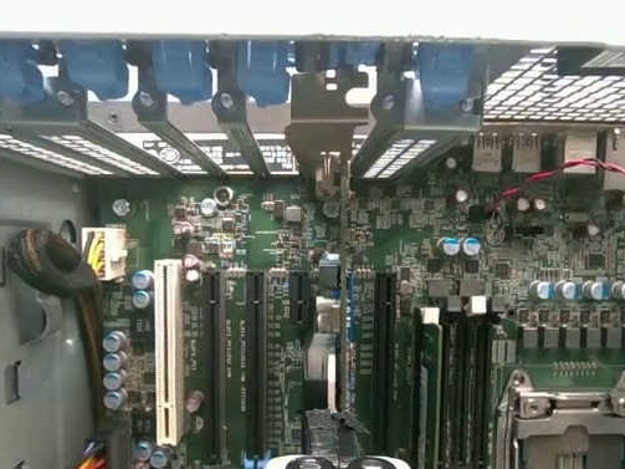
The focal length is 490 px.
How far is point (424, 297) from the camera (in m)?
0.237
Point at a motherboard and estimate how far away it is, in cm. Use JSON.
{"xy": [500, 325], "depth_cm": 23.8}
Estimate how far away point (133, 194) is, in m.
0.233
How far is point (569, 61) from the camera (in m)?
0.103
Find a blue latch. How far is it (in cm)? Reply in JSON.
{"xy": [96, 66], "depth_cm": 11.1}
